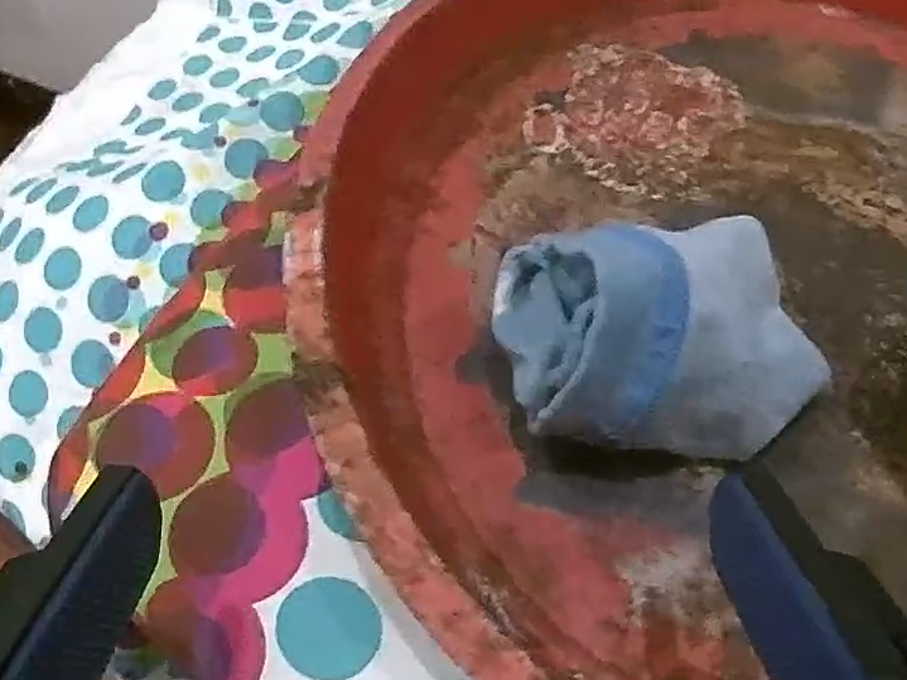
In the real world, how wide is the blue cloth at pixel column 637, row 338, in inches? Best guess: 1.9 inches.
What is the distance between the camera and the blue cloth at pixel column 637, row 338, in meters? Approximately 0.152 meters.
